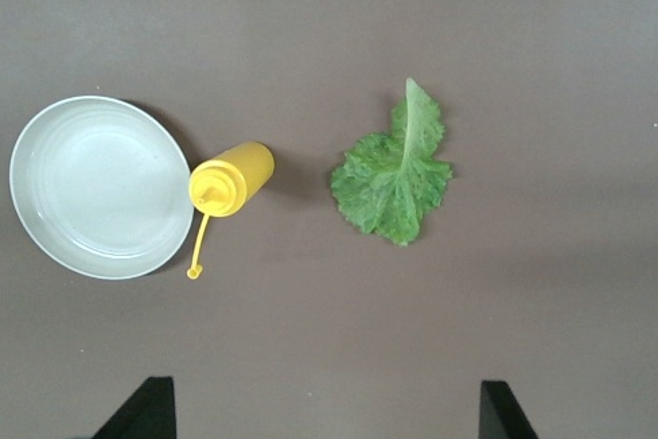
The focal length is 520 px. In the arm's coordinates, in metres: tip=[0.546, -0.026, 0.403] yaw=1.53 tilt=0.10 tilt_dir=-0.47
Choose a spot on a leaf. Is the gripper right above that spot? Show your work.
Leaf: pixel (388, 183)
Going straight down, the gripper lands at: (368, 183)
Error right in the image ≈ 0.021 m
Error up in the image ≈ 0.000 m
Image right, in the arm's axes = (cos(yaw), sin(yaw)) = (cos(1.53), sin(1.53)) = (0.041, 0.999)
Image up, in the arm's axes = (-sin(yaw), cos(yaw)) = (-0.999, 0.041)
Move = error right · image right + error up · image up = 0.021 · (0.041, 0.999) + 0.000 · (-0.999, 0.041) = (0.001, 0.021) m
New position = tip + move = (0.546, -0.026) + (0.001, 0.021) = (0.547, -0.005) m
Length of the move = √(0.001² + 0.021²) = 0.021 m
Lined up (within 0.02 m)? 0.021 ≥ 0.02, so no
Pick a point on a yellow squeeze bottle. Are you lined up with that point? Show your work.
Yellow squeeze bottle: pixel (226, 179)
Going straight down, the gripper lands at: (368, 183)
Error right in the image ≈ -0.107 m
Error up in the image ≈ 0.026 m
Image right, in the arm's axes = (cos(yaw), sin(yaw)) = (cos(1.53), sin(1.53)) = (0.041, 0.999)
Image up, in the arm's axes = (-sin(yaw), cos(yaw)) = (-0.999, 0.041)
Move = error right · image right + error up · image up = -0.107 · (0.041, 0.999) + 0.026 · (-0.999, 0.041) = (-0.030, -0.106) m
New position = tip + move = (0.546, -0.026) + (-0.030, -0.106) = (0.516, -0.132) m
Length of the move = √((-0.030)² + (-0.106)²) = 0.110 m
Lined up (within 0.02 m)? 0.110 ≥ 0.02, so no
